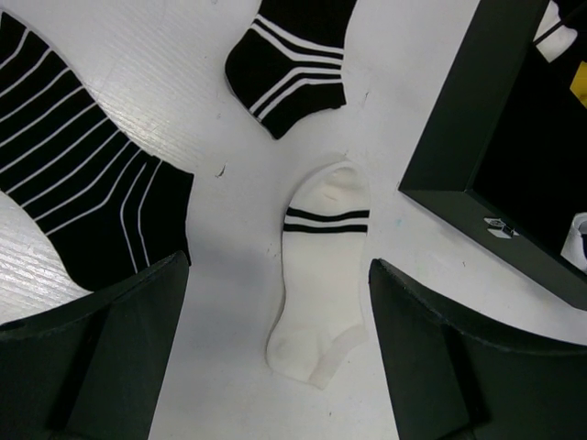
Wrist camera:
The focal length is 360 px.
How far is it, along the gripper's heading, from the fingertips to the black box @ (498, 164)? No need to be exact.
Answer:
It's 18 centimeters.
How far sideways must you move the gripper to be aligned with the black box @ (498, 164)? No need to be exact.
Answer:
About 20 centimeters to the right, I think.
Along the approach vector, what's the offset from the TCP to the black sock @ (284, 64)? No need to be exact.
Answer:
About 19 centimeters along the axis.
